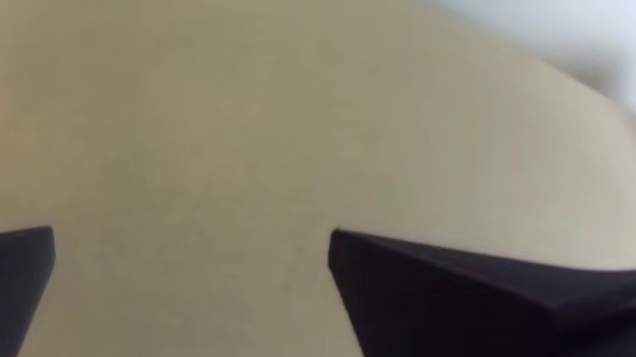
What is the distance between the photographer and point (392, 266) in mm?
88

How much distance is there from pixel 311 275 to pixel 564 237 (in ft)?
0.91

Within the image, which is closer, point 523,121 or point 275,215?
point 275,215

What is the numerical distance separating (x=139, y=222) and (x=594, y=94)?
66.5 cm

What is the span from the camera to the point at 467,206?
1.243ft

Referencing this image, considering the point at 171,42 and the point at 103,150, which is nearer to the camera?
the point at 103,150

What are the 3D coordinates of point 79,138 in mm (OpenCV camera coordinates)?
(-151, -24, 272)

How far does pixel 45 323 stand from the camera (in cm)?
20.8

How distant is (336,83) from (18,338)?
34.4 cm

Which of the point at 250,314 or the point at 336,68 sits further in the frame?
the point at 336,68

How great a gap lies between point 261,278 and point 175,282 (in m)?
0.05

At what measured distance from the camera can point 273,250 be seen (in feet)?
0.94

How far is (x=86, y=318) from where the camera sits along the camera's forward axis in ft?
0.72

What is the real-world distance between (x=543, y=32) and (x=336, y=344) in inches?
25.46

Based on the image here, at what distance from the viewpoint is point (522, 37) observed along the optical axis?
2.304ft

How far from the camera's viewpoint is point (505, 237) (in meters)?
0.38

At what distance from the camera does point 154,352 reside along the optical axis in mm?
227

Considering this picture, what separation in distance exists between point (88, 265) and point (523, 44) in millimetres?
722

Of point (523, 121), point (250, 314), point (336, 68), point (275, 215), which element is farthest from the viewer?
point (523, 121)

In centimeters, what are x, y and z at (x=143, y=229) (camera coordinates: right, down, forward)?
(-10.0, 3.1, 26.0)

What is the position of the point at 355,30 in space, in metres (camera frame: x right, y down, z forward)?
(0.041, -0.144, 0.452)

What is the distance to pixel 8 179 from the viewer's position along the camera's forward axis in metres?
0.24

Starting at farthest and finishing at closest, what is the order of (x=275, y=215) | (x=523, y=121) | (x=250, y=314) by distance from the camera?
(x=523, y=121) → (x=275, y=215) → (x=250, y=314)
